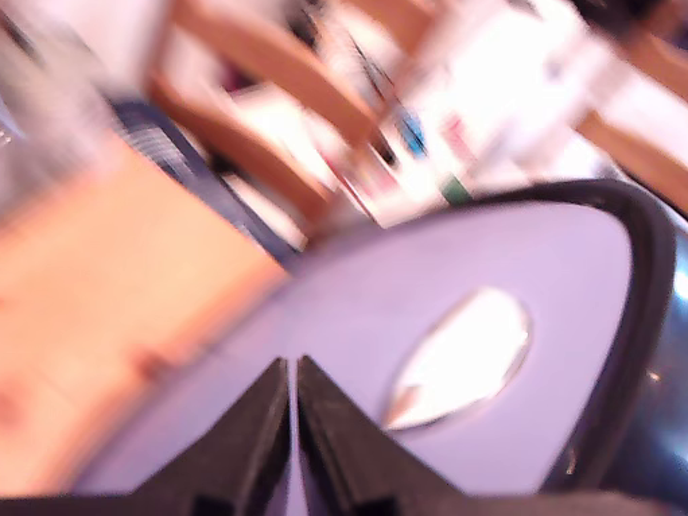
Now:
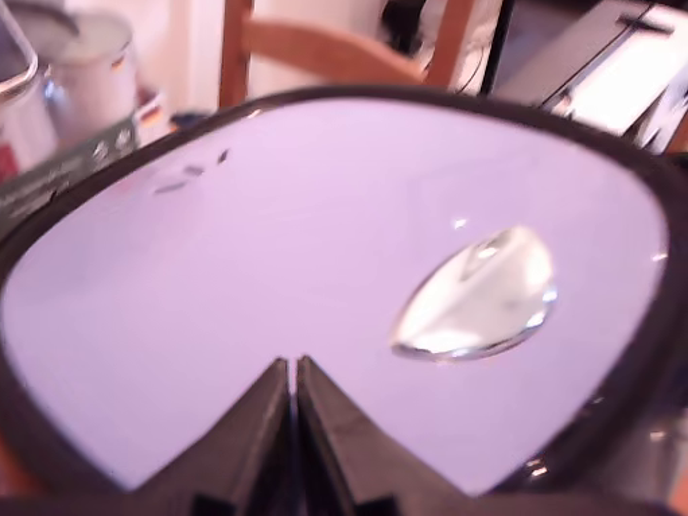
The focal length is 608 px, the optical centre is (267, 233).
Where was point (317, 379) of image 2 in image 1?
on the gripper
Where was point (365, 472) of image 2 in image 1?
on the gripper
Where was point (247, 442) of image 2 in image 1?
on the gripper
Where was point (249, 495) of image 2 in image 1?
on the gripper
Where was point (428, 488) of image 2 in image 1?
on the gripper
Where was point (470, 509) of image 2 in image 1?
on the gripper
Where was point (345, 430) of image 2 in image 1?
on the gripper
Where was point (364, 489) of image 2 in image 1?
on the gripper
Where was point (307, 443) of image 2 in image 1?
on the gripper
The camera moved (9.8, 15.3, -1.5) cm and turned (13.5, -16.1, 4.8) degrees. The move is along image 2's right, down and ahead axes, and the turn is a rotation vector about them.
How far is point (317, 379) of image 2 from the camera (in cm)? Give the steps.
Match in image 1: it moves with the camera, so can't triangulate
Depth ≈ 11.7 cm
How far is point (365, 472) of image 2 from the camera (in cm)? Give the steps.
Match in image 1: it moves with the camera, so can't triangulate
Depth ≈ 8.4 cm
